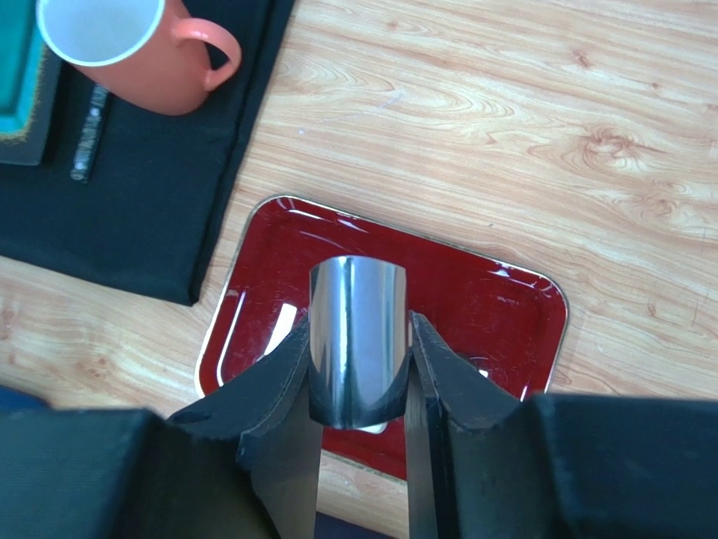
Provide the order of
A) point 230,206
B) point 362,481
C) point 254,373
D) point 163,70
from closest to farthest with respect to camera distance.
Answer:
point 254,373, point 163,70, point 362,481, point 230,206

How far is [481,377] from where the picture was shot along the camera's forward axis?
0.092m

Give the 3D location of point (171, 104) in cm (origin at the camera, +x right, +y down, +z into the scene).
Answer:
(-14.2, -12.5, 36.4)

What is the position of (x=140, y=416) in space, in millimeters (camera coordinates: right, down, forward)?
(-17, 11, 37)

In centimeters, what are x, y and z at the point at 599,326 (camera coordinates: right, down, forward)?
(17.3, 4.0, 34.4)

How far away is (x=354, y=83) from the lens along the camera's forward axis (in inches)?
15.05

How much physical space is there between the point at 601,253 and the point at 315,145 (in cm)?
23.0

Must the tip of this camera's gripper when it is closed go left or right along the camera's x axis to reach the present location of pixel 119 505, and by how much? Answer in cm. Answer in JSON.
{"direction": "left", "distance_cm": 1.7}

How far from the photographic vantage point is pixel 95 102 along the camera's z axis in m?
0.391

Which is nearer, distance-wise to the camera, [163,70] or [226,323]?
[163,70]

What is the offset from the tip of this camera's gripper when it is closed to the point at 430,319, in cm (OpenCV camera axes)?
(5.2, 2.0, 20.4)

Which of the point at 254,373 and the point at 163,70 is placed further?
the point at 163,70

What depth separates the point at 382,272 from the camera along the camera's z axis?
4.74 inches

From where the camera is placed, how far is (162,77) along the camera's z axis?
0.326 meters

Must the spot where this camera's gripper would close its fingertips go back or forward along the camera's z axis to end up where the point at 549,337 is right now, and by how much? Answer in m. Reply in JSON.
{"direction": "forward", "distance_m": 0.187}

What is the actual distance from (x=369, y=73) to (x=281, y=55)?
7.4cm

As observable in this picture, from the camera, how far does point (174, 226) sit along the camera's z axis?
37.4 cm

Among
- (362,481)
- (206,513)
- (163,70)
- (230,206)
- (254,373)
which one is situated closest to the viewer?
(206,513)

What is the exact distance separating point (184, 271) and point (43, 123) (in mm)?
165

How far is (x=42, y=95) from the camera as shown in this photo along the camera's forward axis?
38.4 centimetres

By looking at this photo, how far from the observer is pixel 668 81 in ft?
1.169

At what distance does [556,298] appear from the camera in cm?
33.2

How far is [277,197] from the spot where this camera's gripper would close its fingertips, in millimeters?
228

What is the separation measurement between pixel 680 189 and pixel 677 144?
3.4 cm

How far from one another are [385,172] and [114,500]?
0.353 meters

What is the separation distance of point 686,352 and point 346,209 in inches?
10.43

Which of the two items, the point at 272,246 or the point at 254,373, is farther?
the point at 272,246
